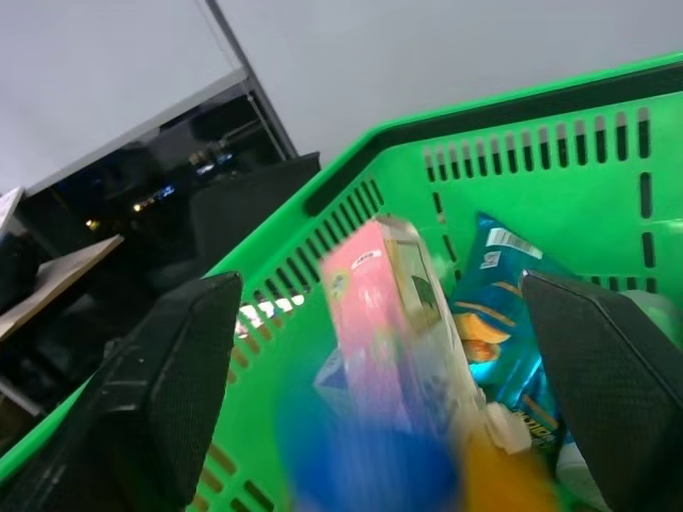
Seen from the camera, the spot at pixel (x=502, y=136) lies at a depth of 31.9 centimeters.
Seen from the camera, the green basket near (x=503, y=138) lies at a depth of 31.9 centimeters.
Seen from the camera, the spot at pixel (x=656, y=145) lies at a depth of 26.3 centimeters.
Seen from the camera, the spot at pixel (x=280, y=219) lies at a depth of 28.9 centimeters.
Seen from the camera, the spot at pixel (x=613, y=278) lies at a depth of 32.6 centimeters.
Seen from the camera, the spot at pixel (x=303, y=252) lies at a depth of 30.2 centimeters.
